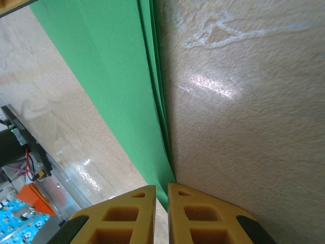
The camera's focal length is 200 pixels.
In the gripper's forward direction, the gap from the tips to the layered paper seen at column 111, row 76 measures 1.4 cm.
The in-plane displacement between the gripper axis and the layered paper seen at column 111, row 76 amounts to 2.1 cm left and 5.2 cm up.
